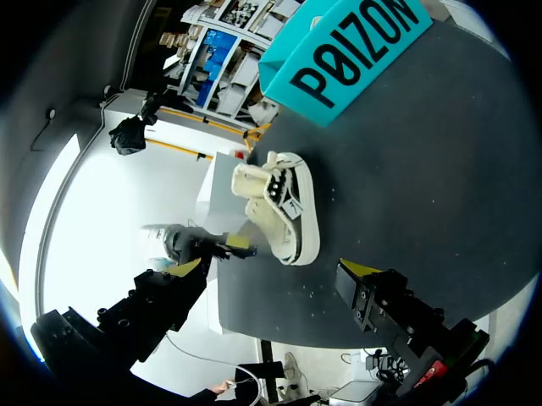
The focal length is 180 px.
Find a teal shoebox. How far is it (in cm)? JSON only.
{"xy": [320, 84], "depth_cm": 26.4}
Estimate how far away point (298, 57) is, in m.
0.220
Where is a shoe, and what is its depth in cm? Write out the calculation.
Pixel: (283, 181)
Edges: (262, 166), (318, 251)
Size in the image = sqrt((318 - 262)**2 + (251 - 166)**2) = 102 px
Physical size ~ 18.5 cm
Depth = focal length * physical size / size in the image = 180 * 18.5 / 102 = 32.6 cm
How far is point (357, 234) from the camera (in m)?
0.240
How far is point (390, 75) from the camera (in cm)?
21.0
